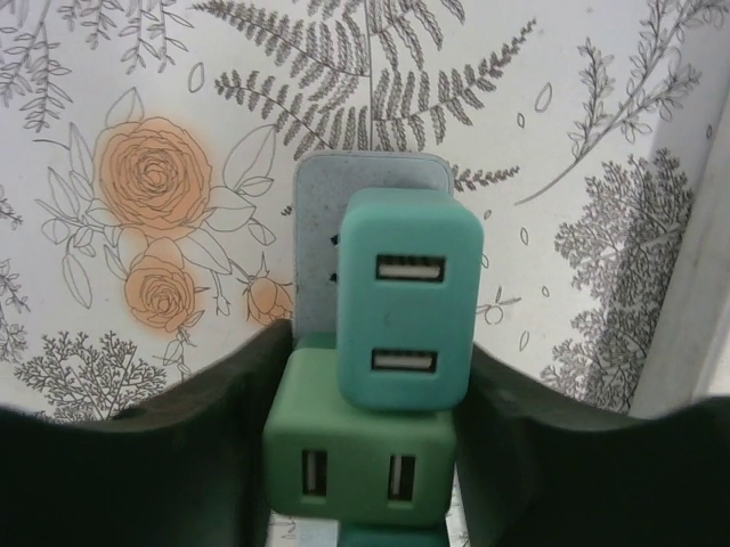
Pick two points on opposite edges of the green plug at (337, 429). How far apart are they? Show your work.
True span ≈ 3.8 cm
Endpoints: (267, 421), (455, 445)
Apparent span = √((455 − 267)² + (445 − 421)²) = 190 px
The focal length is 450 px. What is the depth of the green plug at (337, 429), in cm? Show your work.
Depth = focal length × true span / apparent span = 450 × 3.8 / 190 = 9.0 cm
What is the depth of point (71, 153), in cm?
14.9
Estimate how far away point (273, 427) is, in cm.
9.0
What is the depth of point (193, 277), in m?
0.16
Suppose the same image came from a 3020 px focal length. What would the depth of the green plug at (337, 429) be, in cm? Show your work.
Depth = focal length × true span / apparent span = 3020 × 3.8 / 190 = 60.4 cm
